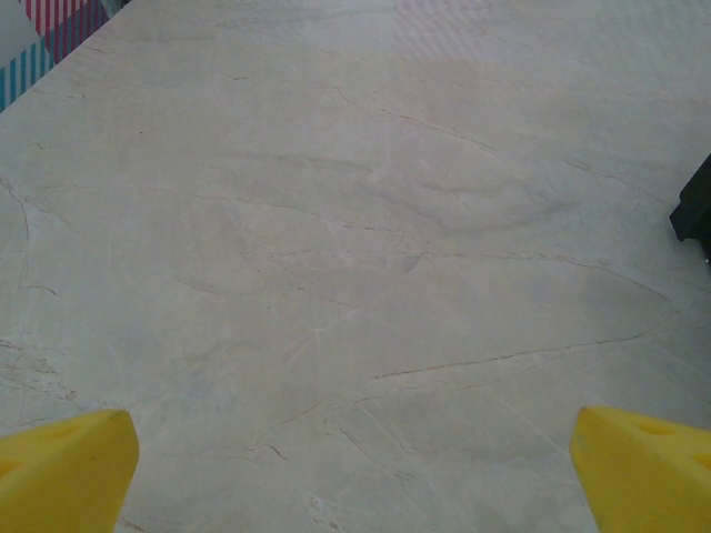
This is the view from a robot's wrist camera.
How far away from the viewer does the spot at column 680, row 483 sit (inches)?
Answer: ~2.5 in
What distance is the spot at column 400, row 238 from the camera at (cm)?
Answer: ~19.0 cm
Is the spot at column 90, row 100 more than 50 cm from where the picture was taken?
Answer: no
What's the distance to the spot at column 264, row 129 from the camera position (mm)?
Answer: ~241 mm
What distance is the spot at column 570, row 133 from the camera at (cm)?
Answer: ~23.0 cm
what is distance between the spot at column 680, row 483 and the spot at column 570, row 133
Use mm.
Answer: ~207 mm
